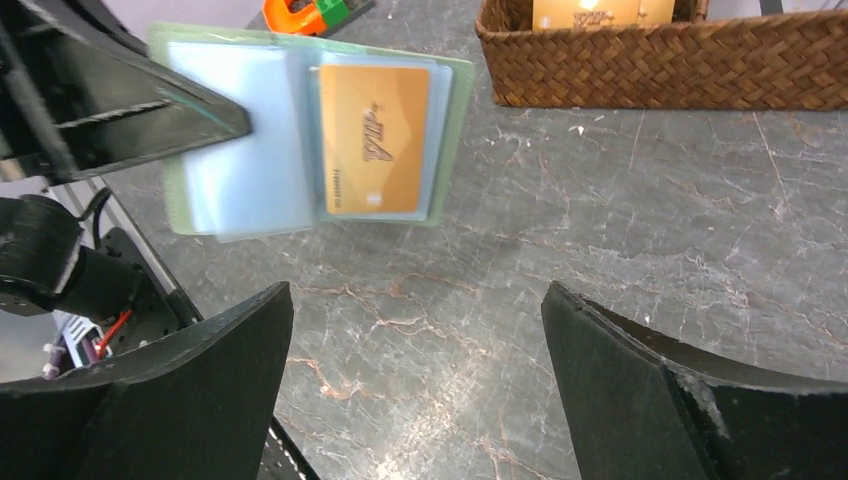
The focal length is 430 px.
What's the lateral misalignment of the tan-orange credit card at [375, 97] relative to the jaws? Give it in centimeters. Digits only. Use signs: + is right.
-2.2
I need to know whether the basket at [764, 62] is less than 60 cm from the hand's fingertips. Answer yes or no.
Yes
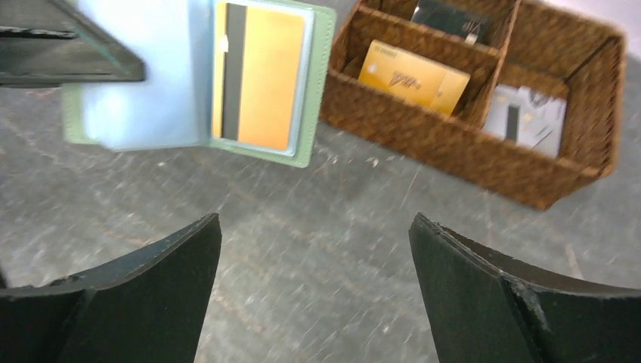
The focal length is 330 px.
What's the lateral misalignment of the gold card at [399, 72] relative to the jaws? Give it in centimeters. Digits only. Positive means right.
+8.9
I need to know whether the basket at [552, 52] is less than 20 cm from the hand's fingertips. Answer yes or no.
No
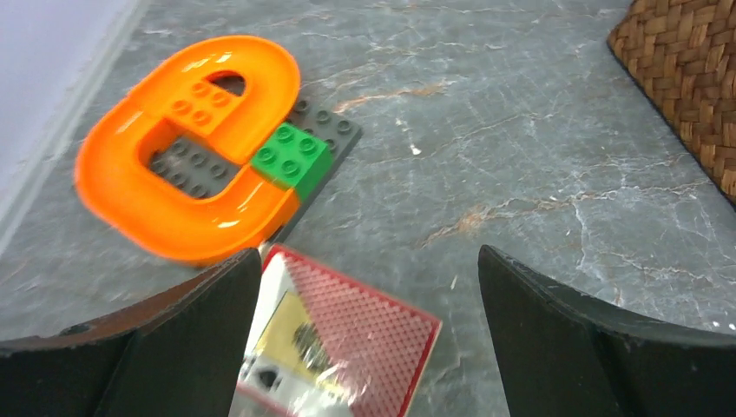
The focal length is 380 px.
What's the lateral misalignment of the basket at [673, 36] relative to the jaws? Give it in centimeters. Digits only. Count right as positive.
+17.7
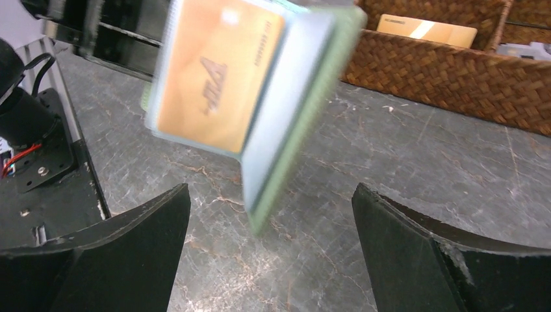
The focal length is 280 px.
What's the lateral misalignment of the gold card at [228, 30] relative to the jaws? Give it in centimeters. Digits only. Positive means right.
-2.4
